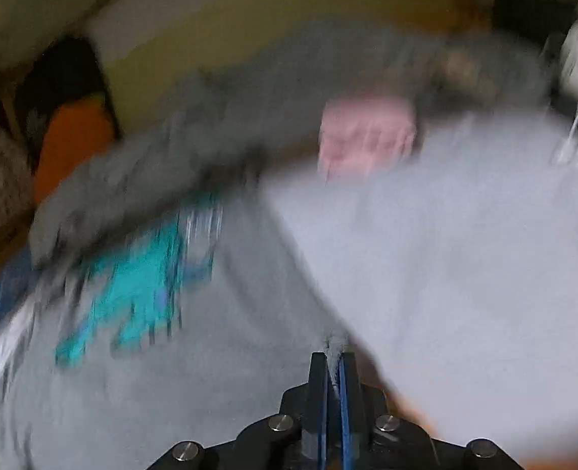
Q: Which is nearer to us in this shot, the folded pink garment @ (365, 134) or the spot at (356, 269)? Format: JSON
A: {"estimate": "spot at (356, 269)"}
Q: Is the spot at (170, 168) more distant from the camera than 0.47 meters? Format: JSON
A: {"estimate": true}
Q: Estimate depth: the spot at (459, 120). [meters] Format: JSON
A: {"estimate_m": 0.400}
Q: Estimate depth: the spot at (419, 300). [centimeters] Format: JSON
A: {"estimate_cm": 16.3}
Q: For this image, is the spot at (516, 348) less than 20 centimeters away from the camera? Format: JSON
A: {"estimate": true}
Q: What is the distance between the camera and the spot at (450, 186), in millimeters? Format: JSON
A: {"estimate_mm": 246}
